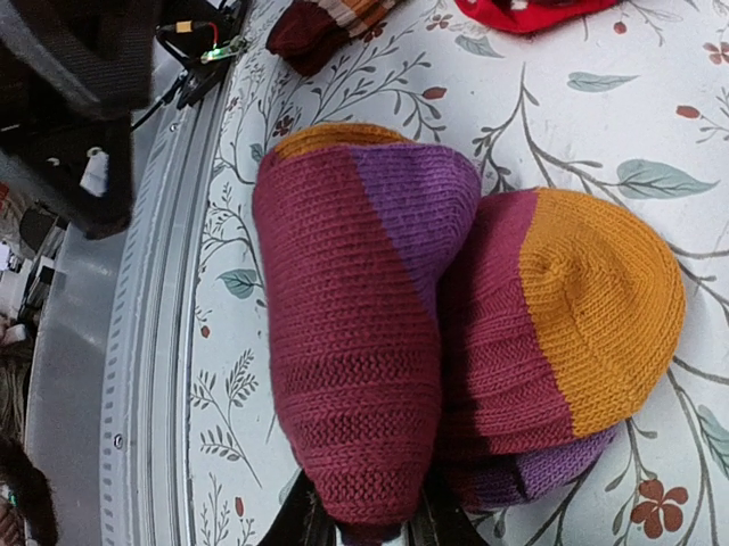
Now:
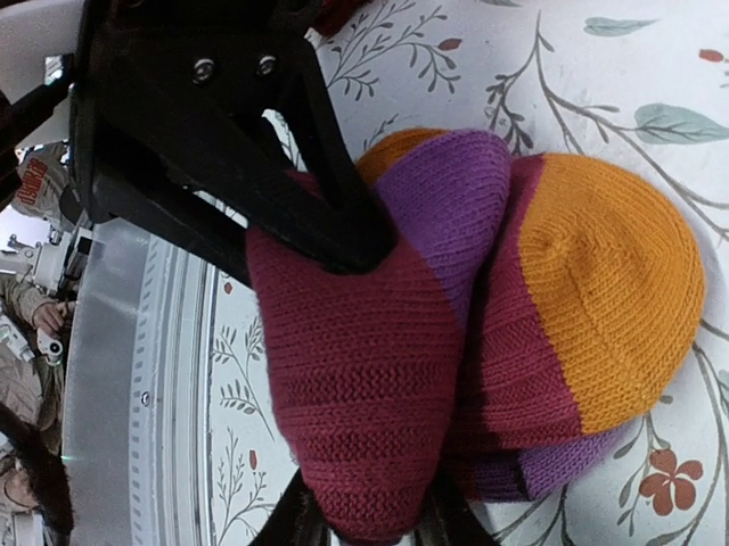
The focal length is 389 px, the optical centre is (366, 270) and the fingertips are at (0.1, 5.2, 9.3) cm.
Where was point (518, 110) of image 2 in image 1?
[505, 164]
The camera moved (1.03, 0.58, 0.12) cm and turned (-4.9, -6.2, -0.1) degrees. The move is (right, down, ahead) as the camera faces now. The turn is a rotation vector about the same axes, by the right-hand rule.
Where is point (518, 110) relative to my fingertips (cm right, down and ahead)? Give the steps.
In image 1: (505, 164)
Lens distortion: too large to triangulate
Depth by eye ≈ 11.0 cm
Right of the camera ≈ 4.8 cm
Down from the camera ≈ -5.1 cm
Offset = (right, down, depth) - fingertips = (4.8, -5.1, 11.0) - (0.1, 5.2, 9.3) = (4.7, -10.3, 1.7) cm
Would closing now pinch that exact spot? no
